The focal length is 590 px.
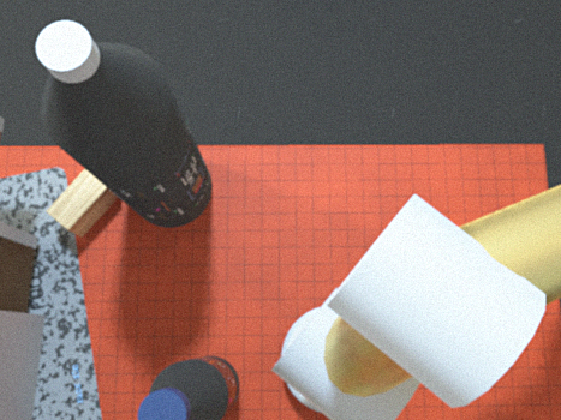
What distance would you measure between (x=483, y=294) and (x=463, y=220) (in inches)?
14.18

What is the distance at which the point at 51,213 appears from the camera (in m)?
0.589

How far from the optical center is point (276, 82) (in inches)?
53.09

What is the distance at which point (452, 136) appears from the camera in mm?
1316

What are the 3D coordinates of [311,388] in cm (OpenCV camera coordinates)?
(2.2, 12.5, 40.9)

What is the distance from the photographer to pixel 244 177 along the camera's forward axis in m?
0.638

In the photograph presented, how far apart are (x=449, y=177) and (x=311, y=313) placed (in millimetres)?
216

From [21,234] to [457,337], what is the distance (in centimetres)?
45.0

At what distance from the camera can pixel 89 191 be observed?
59.3 centimetres

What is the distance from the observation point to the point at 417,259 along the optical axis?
0.283 m

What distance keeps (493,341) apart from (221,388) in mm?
243

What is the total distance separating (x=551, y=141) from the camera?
1312mm

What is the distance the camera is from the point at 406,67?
4.440 feet

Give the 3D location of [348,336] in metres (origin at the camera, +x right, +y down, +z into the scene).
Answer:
(0.042, 0.077, 0.354)

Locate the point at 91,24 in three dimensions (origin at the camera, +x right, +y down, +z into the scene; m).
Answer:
(-0.435, -0.428, 1.384)

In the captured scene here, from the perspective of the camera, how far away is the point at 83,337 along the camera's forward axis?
1.977 feet
